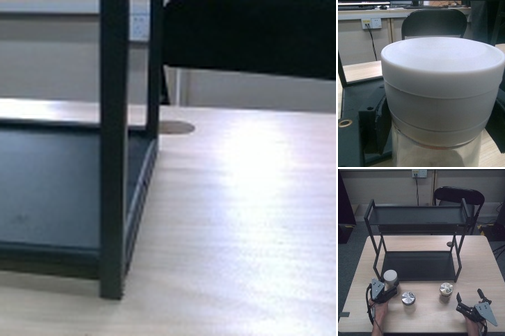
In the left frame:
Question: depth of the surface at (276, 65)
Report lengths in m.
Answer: 1.09 m.

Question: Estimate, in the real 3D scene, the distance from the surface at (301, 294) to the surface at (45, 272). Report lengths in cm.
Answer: 12 cm.

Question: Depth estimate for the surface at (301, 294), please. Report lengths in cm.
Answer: 24 cm.

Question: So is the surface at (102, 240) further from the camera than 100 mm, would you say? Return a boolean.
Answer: True

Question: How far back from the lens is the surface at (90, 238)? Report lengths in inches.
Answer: 10 in.

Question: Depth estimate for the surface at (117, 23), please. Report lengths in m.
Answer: 0.17 m.

